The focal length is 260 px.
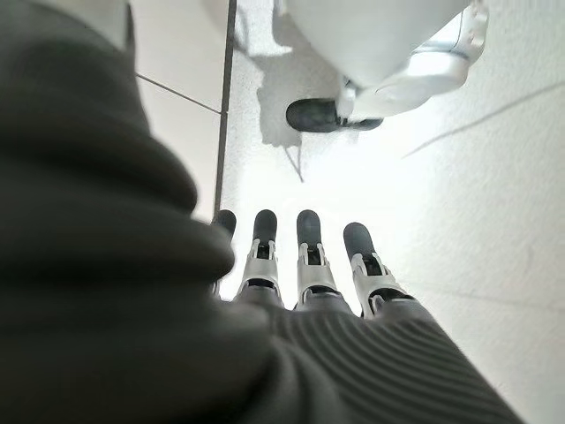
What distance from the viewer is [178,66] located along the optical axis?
358mm

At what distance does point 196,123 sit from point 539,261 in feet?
2.17

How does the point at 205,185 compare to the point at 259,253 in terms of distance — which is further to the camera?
the point at 205,185

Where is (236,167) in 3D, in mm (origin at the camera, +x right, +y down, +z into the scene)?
(-56, -105, 589)

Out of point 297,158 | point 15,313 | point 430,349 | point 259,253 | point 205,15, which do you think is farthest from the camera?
point 297,158

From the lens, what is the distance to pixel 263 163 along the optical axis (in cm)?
57.9

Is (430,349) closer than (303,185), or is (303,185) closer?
(430,349)

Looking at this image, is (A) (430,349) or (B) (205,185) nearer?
(A) (430,349)

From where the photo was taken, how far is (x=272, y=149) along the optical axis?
569 millimetres

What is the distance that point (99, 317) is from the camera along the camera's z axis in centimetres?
4.5

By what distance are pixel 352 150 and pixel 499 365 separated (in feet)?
1.70

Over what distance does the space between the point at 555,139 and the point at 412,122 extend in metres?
0.23

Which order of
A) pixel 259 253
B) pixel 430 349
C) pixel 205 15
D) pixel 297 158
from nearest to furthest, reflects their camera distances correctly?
1. pixel 430 349
2. pixel 259 253
3. pixel 205 15
4. pixel 297 158

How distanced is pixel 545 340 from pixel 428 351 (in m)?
0.70

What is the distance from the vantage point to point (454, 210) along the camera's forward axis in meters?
0.50

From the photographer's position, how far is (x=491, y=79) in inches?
17.95

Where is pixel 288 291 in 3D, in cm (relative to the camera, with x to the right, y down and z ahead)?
(6.5, 18.6, 62.5)

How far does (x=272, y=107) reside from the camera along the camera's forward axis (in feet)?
1.81

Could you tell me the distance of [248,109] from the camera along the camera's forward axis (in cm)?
56.3

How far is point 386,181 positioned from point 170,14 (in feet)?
1.49

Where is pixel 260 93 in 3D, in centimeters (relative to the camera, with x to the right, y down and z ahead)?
(0.0, -25.3, 55.2)

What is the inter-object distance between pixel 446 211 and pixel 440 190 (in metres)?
0.04

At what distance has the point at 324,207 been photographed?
0.57 metres
